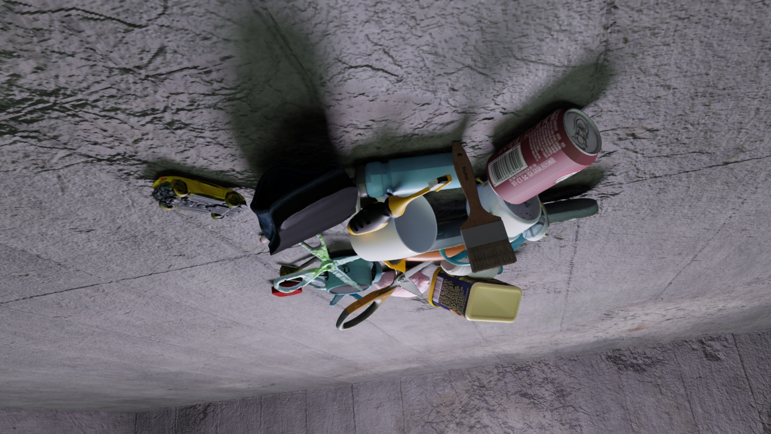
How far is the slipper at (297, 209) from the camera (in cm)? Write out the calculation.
Edges: (259, 224), (354, 183)
Real span parallel to the image plane: about 11.3 cm
Apparent span = sqrt((354 - 259)^2 + (224 - 183)^2) = 103 px
Focal length: about 550 px
Depth = focal length * real span / apparent span = 550 * 11.3 / 103 = 60.3 cm
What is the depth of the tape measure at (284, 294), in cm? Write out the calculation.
Edges: (272, 294), (300, 288)
Real span parallel to the image plane: about 5.3 cm
Apparent span = sqrt((300 - 272)^2 + (294 - 288)^2) = 29 px
Depth = focal length * real span / apparent span = 550 * 5.3 / 29 = 100.5 cm
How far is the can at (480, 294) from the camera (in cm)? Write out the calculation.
Edges: (430, 288), (519, 307)
Real span parallel to the image plane: about 16.6 cm
Apparent span = sqrt((519 - 430)^2 + (307 - 288)^2) = 91 px
Depth = focal length * real span / apparent span = 550 * 16.6 / 91 = 100.3 cm
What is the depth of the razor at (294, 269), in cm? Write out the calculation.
Edges: (280, 268), (319, 258)
Real span parallel to the image plane: about 6.6 cm
Apparent span = sqrt((319 - 280)^2 + (268 - 258)^2) = 40 px
Depth = focal length * real span / apparent span = 550 * 6.6 / 40 = 90.8 cm
